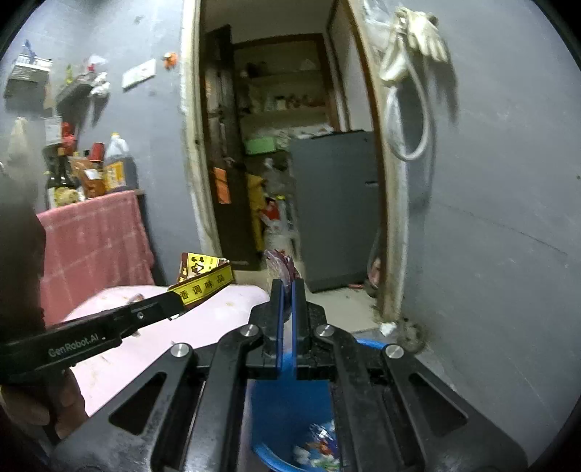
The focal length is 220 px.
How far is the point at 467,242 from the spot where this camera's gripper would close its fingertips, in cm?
64.0

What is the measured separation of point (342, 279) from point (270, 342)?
4.061 feet

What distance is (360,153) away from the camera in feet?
3.474

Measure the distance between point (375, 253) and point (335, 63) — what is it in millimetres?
1649

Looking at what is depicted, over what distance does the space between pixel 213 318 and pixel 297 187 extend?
0.855 metres

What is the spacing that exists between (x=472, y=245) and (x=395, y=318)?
0.532 m

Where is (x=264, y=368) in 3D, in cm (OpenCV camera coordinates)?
(-0.7, 4.6, 6.4)

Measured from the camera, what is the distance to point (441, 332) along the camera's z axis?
0.616 meters

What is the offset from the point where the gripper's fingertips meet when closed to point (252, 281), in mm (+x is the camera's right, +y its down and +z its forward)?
(-242, 322, 1390)

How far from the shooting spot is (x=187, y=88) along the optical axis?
63.8cm

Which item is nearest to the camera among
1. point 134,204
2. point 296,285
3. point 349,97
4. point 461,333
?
point 296,285

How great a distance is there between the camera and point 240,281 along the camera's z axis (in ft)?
5.032

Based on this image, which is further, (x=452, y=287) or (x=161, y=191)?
(x=161, y=191)

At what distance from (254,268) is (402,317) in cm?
113.4

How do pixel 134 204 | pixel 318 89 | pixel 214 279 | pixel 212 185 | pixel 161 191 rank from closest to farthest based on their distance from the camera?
pixel 214 279, pixel 134 204, pixel 161 191, pixel 212 185, pixel 318 89

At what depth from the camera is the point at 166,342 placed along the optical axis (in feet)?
0.872

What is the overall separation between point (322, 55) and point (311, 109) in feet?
1.947

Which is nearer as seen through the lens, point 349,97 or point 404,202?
point 404,202

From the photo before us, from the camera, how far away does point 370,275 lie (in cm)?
117.6

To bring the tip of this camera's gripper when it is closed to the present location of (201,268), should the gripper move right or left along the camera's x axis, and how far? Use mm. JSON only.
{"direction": "left", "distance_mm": 75}

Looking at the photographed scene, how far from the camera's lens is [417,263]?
2.560ft

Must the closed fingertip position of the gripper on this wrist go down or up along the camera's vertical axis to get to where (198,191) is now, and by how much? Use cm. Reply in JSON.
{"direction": "up", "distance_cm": 17.6}

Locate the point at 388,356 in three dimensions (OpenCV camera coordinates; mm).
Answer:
(35, 43, 61)

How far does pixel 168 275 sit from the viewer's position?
81.9 cm

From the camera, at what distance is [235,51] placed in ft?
5.329

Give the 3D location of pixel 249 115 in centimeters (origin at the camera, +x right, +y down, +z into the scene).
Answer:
(-33.5, -104.6, 181.3)

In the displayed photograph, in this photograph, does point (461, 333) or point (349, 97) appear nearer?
point (461, 333)
